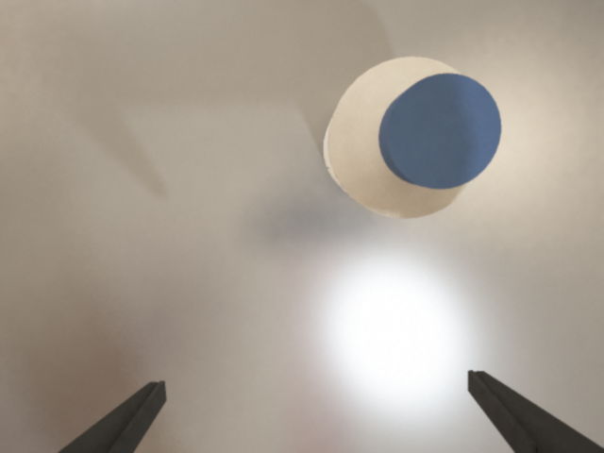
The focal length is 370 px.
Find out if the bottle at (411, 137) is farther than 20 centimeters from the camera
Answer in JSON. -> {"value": false}
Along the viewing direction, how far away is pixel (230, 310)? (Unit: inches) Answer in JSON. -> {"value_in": 9.5}
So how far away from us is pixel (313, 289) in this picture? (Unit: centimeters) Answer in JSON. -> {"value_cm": 23.7}
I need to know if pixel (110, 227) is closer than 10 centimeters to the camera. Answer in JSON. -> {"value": false}
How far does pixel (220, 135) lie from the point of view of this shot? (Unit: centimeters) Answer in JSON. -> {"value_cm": 22.2}
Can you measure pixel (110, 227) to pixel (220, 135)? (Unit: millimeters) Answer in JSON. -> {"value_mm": 91}
